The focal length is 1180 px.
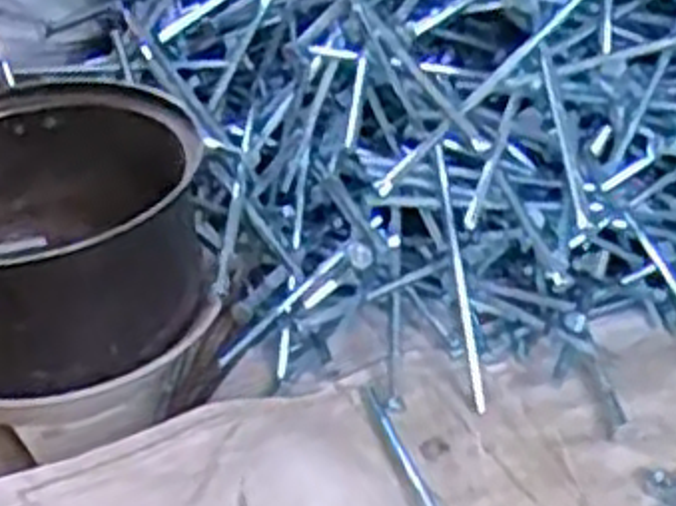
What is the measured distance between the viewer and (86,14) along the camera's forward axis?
0.722 meters

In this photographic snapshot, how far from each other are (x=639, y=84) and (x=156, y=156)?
24.2 centimetres

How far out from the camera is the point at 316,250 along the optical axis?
0.638 meters

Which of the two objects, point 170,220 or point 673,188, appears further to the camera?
point 673,188

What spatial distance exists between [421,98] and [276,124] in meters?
0.081

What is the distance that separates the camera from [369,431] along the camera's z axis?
0.587 m

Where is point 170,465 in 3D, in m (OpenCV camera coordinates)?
(-0.076, 0.096, 0.530)

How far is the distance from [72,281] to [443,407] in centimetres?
21.4

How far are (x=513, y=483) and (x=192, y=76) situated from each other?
0.934 feet

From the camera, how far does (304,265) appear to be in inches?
25.04

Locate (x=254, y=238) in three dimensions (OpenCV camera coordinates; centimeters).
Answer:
(-4.5, -0.8, 62.7)

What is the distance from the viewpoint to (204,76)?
67.4 centimetres

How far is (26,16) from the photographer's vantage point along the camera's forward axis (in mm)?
702

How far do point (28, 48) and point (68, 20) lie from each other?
1.20 inches

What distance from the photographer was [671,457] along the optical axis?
587 millimetres

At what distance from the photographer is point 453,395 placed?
618 mm

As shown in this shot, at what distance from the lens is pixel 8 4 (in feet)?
2.267

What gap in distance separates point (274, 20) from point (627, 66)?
19.4cm

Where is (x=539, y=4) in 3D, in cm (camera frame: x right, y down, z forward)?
(9.7, -12.2, 59.2)
